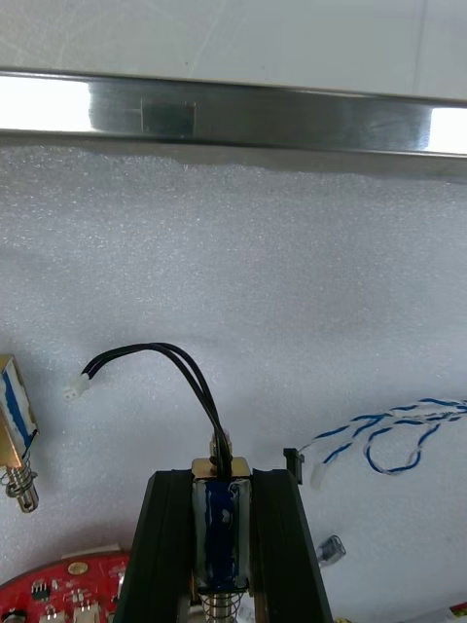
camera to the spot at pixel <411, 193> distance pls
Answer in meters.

0.118 meters

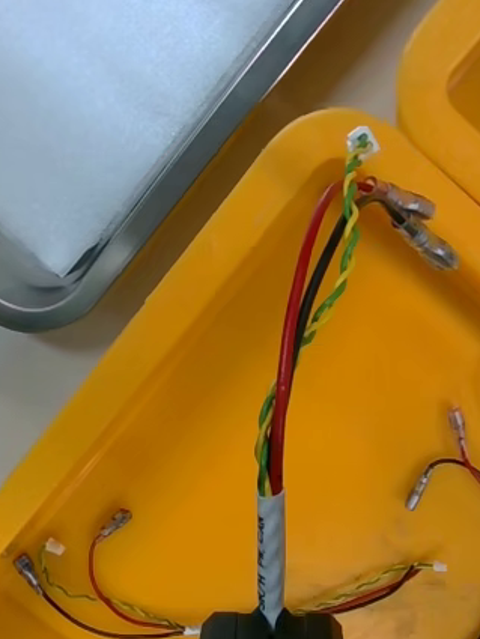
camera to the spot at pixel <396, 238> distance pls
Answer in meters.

0.247 meters

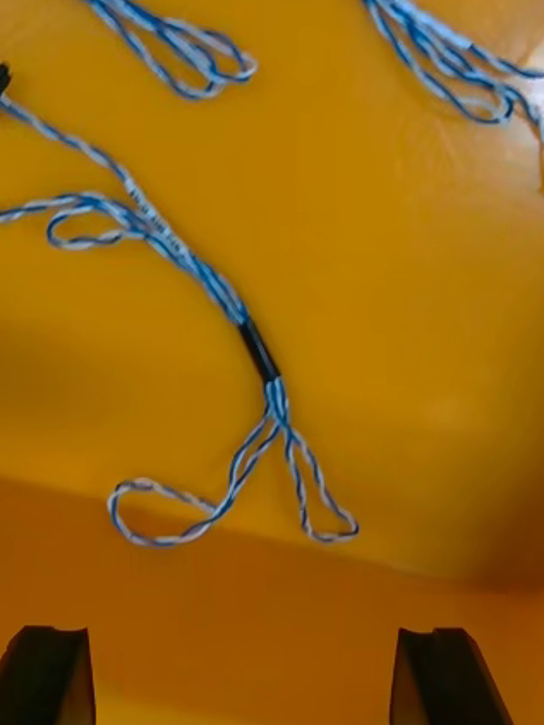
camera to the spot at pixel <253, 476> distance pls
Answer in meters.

0.207 meters

